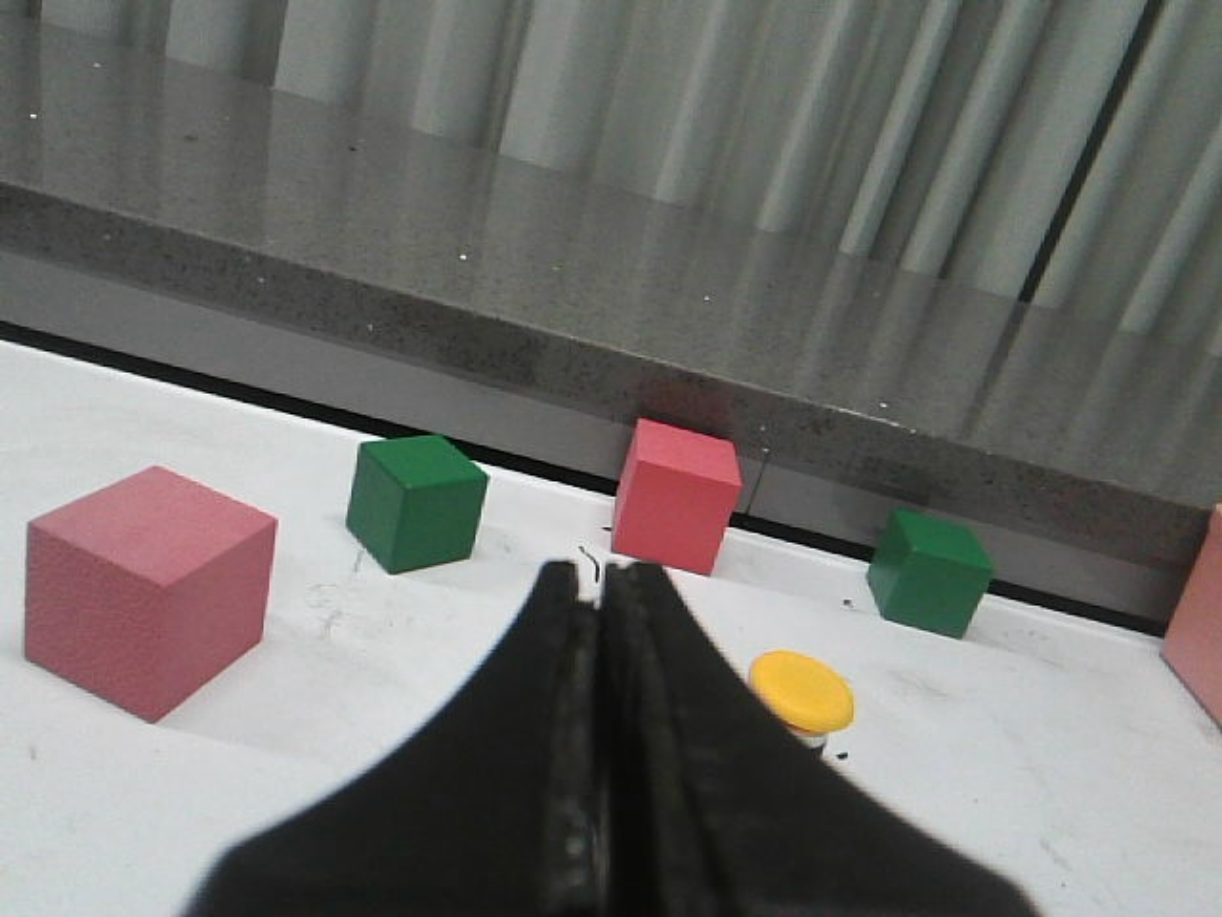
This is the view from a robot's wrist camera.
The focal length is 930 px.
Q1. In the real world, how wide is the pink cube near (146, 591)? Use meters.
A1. around 0.094 m

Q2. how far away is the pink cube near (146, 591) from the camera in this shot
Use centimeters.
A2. around 31.7 cm

